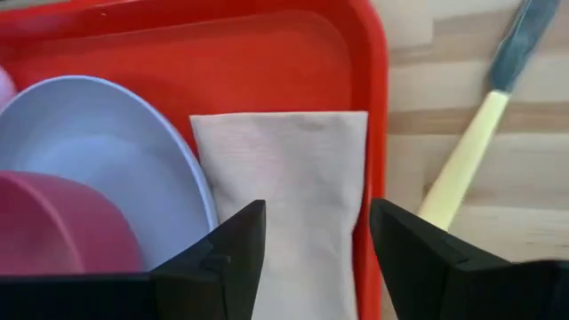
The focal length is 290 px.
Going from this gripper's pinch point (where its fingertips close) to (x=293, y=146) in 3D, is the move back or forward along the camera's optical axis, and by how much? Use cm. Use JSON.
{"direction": "forward", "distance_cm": 7.5}

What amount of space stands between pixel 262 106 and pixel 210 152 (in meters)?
0.05

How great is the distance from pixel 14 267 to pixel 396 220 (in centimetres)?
29.2

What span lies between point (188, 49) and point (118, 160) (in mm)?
111

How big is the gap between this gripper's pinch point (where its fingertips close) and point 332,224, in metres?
0.07

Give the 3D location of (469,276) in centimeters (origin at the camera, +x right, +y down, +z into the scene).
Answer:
(3.4, 2.2, 5.4)

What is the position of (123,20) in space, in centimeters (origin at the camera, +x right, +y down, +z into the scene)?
(-13.8, -11.7, 23.6)

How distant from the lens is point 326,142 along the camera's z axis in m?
0.18

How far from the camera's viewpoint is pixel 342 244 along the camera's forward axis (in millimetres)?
178

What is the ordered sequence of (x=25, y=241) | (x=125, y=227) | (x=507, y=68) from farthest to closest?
1. (x=25, y=241)
2. (x=125, y=227)
3. (x=507, y=68)

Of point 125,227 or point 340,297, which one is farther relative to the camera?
point 125,227

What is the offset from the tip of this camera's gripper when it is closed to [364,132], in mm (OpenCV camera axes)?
(33, -36, 60)

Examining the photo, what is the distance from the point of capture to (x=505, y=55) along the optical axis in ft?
0.54

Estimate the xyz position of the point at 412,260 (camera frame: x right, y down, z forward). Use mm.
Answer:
(31, 25, 73)

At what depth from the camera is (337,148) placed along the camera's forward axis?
0.17 m

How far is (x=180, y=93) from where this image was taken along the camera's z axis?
232mm

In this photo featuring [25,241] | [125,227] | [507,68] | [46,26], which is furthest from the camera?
[46,26]

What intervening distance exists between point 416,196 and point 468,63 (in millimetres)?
86

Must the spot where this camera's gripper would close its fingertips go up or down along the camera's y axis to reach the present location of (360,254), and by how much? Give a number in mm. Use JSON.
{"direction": "down", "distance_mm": 39}

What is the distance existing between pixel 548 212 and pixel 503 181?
0.03 meters

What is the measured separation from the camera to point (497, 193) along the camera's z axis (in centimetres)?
16.9

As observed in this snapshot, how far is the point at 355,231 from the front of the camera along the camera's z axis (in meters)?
0.18

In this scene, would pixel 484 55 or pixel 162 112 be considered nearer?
pixel 484 55

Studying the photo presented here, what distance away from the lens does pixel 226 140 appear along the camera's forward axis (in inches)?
7.55

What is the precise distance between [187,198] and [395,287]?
173 mm

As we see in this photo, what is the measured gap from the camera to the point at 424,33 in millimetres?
178

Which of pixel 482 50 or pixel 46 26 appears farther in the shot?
pixel 46 26
